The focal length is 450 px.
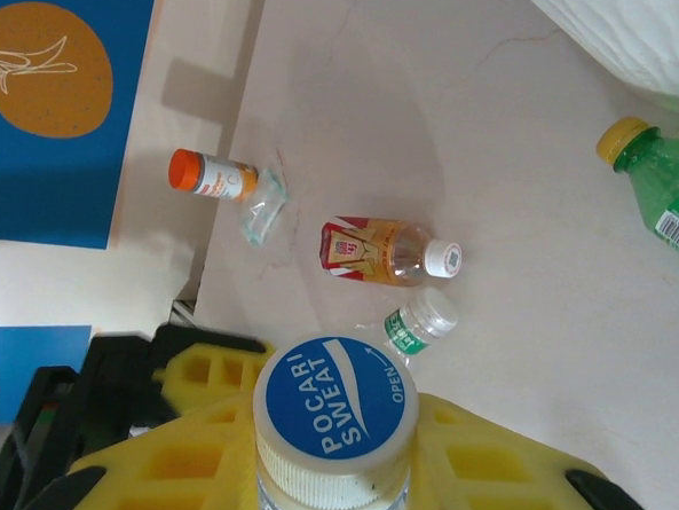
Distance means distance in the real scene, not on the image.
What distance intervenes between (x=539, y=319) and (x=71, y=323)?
2.100 feet

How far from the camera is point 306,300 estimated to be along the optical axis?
52.8cm

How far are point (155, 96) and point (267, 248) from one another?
0.294 meters

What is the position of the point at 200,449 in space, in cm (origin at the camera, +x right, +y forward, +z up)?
(-2.2, 7.1, -3.1)

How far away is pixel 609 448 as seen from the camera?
30.0 centimetres

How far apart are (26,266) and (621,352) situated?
68.4cm

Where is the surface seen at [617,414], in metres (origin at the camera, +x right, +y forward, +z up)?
(0.184, 0.299, -0.105)

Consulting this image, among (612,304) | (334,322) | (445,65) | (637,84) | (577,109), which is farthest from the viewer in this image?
(334,322)

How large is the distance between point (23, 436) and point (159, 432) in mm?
102

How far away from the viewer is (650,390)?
287 mm

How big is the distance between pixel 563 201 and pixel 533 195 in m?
0.024

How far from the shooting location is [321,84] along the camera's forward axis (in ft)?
1.792

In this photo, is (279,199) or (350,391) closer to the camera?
(350,391)

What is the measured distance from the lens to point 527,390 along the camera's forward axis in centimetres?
34.1

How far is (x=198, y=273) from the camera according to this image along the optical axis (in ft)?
2.543

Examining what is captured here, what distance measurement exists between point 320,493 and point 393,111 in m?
0.436

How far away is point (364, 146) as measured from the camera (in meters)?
0.485

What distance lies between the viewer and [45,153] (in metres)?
0.579

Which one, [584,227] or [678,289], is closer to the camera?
[678,289]

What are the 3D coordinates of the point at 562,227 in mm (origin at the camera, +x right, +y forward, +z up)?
(165, 334, 20)

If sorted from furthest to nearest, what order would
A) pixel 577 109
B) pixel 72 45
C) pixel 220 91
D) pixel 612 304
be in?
1. pixel 220 91
2. pixel 72 45
3. pixel 577 109
4. pixel 612 304

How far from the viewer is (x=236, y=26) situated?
0.714 metres

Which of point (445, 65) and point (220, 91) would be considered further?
point (220, 91)
